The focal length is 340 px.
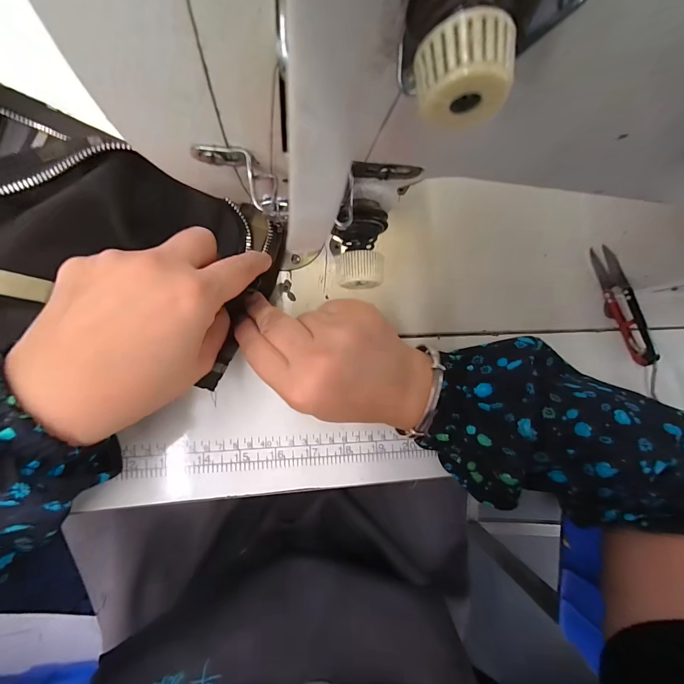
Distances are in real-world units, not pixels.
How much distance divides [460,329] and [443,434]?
0.326 ft

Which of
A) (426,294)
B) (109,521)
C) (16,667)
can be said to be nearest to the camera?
(426,294)

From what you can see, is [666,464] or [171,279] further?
[666,464]

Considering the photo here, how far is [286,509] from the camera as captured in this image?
0.42 metres

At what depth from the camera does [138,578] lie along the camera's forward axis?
1.180 feet

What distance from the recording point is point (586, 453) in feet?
0.70

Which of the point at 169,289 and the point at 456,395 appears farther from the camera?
the point at 456,395

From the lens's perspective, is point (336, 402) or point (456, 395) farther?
point (456, 395)

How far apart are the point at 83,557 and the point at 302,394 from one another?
0.36 m

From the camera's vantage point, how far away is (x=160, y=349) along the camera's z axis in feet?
0.55

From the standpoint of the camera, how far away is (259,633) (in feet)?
0.83

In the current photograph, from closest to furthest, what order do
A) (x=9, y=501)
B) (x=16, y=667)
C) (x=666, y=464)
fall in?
(x=9, y=501) < (x=666, y=464) < (x=16, y=667)

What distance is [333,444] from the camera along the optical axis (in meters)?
0.26

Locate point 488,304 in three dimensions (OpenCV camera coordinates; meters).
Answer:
(0.130, -0.034, 0.300)

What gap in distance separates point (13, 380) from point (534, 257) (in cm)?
35.4

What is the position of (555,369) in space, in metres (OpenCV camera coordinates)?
(0.166, 0.021, 0.265)

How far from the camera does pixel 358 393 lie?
20.0 centimetres

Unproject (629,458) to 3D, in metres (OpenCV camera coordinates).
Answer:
(0.174, 0.070, 0.205)

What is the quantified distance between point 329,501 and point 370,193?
1.268 ft

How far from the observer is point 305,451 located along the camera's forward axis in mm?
256

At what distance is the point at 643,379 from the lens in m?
0.29

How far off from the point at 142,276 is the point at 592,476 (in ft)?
0.94

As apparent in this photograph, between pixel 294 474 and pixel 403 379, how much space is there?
0.365 ft
